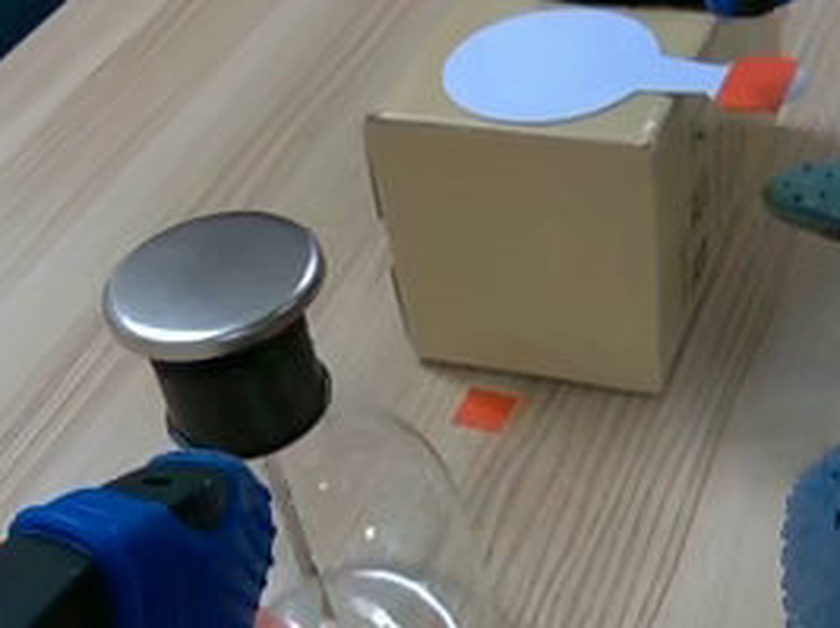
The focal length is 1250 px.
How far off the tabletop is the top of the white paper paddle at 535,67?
Around 108mm
